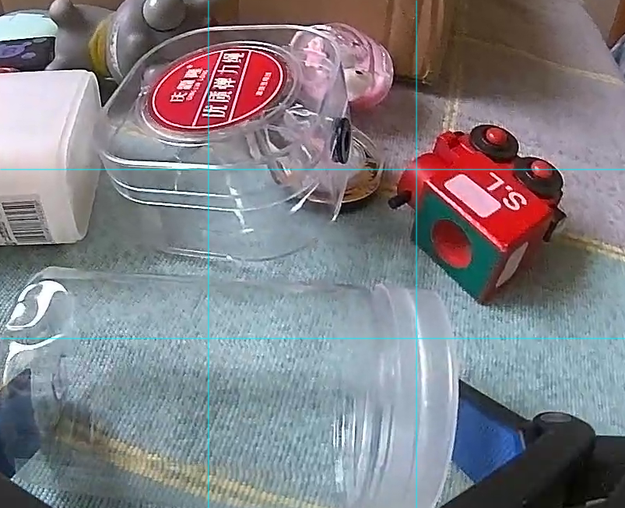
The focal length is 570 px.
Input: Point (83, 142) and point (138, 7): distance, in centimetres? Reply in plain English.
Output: A straight line from point (83, 142) to point (138, 7) would be 6.9cm long.
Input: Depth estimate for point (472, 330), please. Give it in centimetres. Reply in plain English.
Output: Point (472, 330) appears at a camera distance of 17.7cm.
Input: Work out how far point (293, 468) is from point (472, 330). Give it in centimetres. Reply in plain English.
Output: distance from point (293, 468) to point (472, 330) is roughly 8.1cm
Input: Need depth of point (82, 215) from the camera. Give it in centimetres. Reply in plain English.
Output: Looking through the camera, point (82, 215) is about 17.6cm away.
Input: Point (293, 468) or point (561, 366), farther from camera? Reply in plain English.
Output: Of point (293, 468) and point (561, 366), the camera is farther from point (561, 366).
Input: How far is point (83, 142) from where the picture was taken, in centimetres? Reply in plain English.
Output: The camera depth at point (83, 142) is 17.4cm.
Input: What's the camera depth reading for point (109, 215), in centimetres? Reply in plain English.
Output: The range from the camera to point (109, 215) is 19.4cm.
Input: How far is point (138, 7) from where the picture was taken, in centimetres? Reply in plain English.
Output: The distance from the camera to point (138, 7) comes out to 20.5cm.
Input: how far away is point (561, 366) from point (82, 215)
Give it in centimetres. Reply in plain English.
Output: Taking depth into account, point (82, 215) and point (561, 366) are 16.1cm apart.
